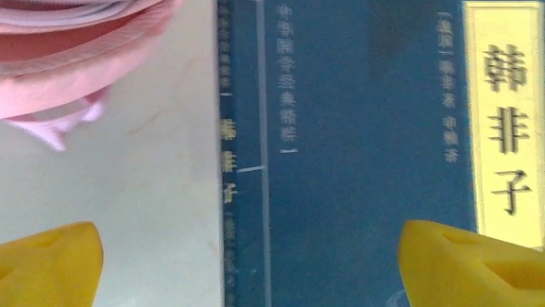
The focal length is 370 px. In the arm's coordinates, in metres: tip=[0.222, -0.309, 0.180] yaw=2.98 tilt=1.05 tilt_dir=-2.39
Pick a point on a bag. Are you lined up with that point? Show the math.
Bag: at (48, 25)
Going straight down, the gripper lands at: (222, 239)
Error right in the picture: about -0.028 m
Error up in the picture: about 0.090 m
Picture right, in the arm's axes = (cos(yaw), sin(yaw)) = (cos(2.98), sin(2.98)) = (-0.987, 0.161)
Picture up, in the arm's axes = (-sin(yaw), cos(yaw)) = (-0.161, -0.987)
Move = error right * picture right + error up * picture up = -0.028 * (-0.987, 0.161) + 0.090 * (-0.161, -0.987) = (0.013, -0.093) m
New position = tip + move = (0.222, -0.309) + (0.013, -0.093) = (0.235, -0.402) m
Distance to move = sqrt(0.013^2 + (-0.093)^2) = 0.094 m
Lined up (within 0.02 m)? 0.094 >= 0.02, so no
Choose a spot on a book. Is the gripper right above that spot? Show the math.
Book: at (380, 72)
Going straight down, the gripper lands at: (222, 239)
Error right in the picture: about 0.039 m
Error up in the picture: about 0.051 m
Picture right, in the arm's axes = (cos(yaw), sin(yaw)) = (cos(2.98), sin(2.98)) = (-0.987, 0.161)
Picture up, in the arm's axes = (-sin(yaw), cos(yaw)) = (-0.161, -0.987)
Move = error right * picture right + error up * picture up = 0.039 * (-0.987, 0.161) + 0.051 * (-0.161, -0.987) = (-0.047, -0.044) m
New position = tip + move = (0.222, -0.309) + (-0.047, -0.044) = (0.175, -0.353) m
Distance to move = sqrt((-0.047)^2 + (-0.044)^2) = 0.064 m
Lined up (within 0.02 m)? 0.064 >= 0.02, so no
